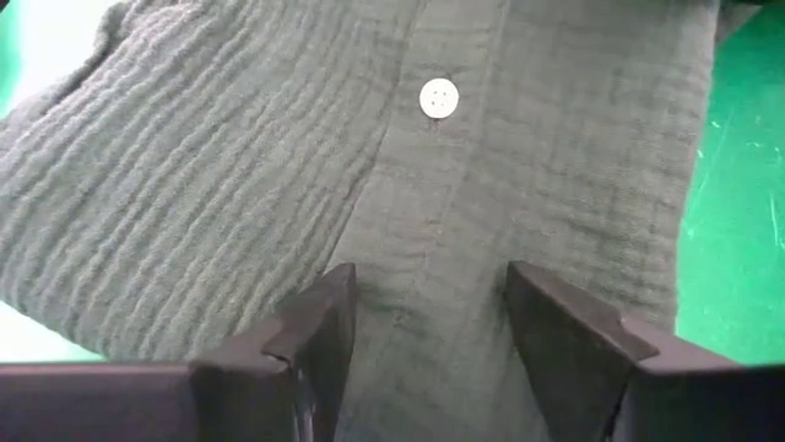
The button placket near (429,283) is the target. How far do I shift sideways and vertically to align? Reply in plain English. Approximately 0.001 m to the left and 0.005 m up.
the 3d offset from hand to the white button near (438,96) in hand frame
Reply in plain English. That's 0.003 m to the right, 0.049 m up and 0.026 m forward.
